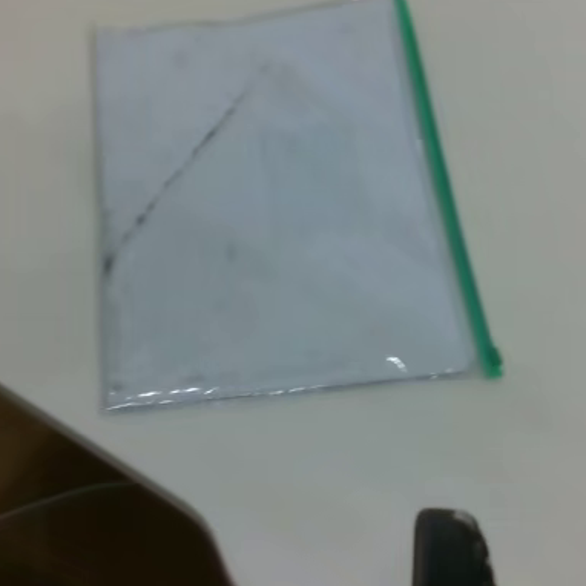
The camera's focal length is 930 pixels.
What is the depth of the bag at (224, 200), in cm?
60.1
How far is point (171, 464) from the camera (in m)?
0.51
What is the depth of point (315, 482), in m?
0.51
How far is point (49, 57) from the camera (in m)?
0.66
